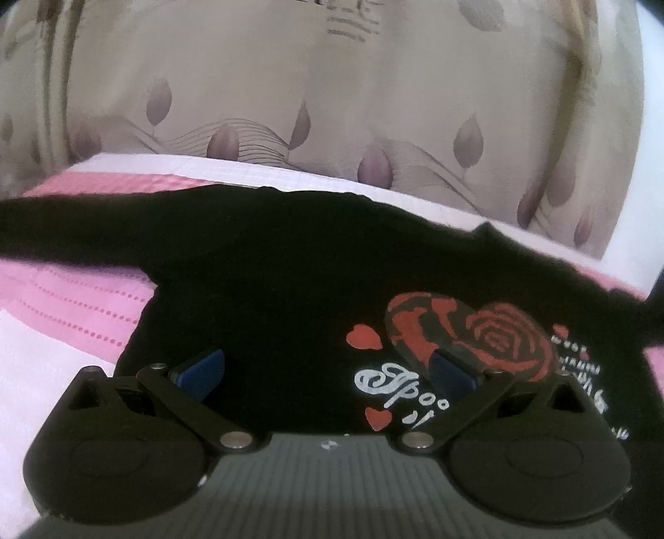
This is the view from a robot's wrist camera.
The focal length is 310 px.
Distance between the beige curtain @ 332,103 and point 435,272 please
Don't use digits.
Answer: thirty centimetres
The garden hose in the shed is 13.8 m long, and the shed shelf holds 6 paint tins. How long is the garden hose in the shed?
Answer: The garden hose is 13.8 m long.
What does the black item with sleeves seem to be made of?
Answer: Soft fabric
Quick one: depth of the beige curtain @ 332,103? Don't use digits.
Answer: forty centimetres
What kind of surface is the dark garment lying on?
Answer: A pink and white cloth
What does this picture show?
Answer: A black long-sleeved top with a red heart-shaped rose design lies spread out on pink and white cloth, with a patterned curtain behind it and a gripper in front.
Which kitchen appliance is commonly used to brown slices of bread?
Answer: A toaster
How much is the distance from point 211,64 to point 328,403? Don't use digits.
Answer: fifty-one centimetres
